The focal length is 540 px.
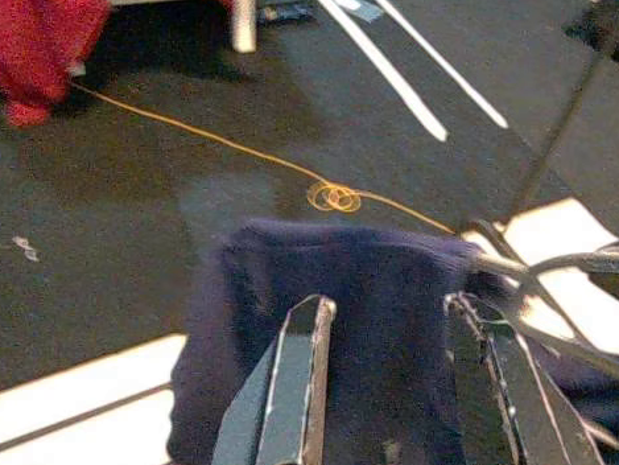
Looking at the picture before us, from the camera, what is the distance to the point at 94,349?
2.985ft

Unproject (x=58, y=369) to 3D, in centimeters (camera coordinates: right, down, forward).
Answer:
(-39.0, 21.4, 88.5)

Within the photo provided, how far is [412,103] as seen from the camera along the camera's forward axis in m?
1.41

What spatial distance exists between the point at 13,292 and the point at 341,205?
24.37 inches

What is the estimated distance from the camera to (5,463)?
2.630 ft

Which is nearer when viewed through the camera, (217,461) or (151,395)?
(217,461)

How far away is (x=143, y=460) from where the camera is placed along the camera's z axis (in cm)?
81.8

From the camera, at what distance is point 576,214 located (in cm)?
122.3

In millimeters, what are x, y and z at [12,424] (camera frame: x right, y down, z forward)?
(-430, 279, 833)

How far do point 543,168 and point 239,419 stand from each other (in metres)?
0.89

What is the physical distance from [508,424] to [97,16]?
1172mm

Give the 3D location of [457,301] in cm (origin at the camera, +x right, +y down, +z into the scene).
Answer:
(3.0, 1.4, 10.8)

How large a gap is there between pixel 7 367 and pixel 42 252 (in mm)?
214

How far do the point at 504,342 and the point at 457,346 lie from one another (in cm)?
1.6

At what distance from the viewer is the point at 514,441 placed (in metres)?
0.07

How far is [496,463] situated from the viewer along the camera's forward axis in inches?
3.02

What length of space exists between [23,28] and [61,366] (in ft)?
2.19

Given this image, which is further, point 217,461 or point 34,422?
point 34,422

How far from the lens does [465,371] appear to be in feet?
0.31

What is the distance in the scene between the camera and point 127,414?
85.3 centimetres
